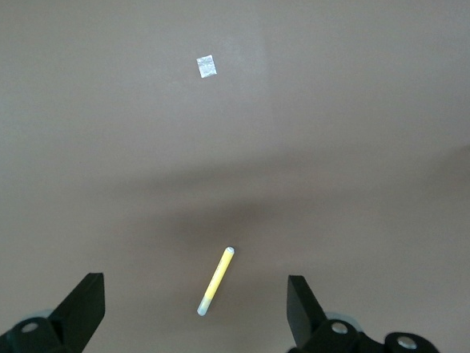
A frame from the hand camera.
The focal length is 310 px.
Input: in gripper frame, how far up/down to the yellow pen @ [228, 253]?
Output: For the arm to point straight at the yellow pen @ [228, 253], its up/down shift in the gripper's own frame is 0.116 m down.
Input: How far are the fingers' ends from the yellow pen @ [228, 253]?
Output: Right now, the yellow pen @ [228, 253] is 0.364 m from the gripper tips.
